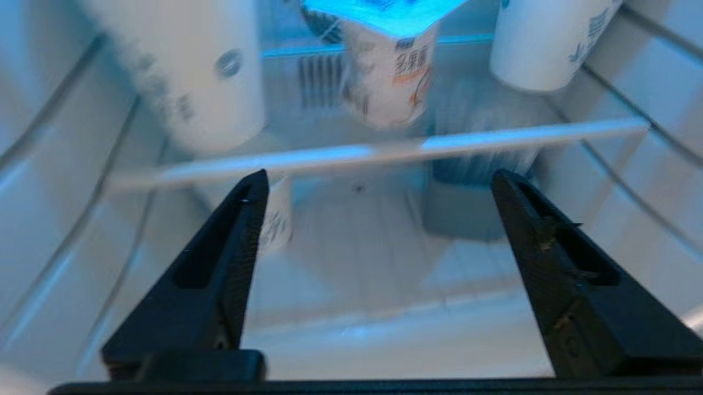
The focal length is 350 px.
the depth at pixel (x=681, y=229)? Roughly is fine. -> 7 inches
How much larger is the depth of pixel (x=653, y=191) than that of pixel (x=61, y=165)? Roughly is fine. -> 2 inches
Estimate, in the real 3D scene, the distance from pixel (x=651, y=92) to pixel (x=653, y=191). Roughly is fine. -> 2 inches
Depth reading at pixel (x=481, y=247)? Roughly is fine. -> 13 inches
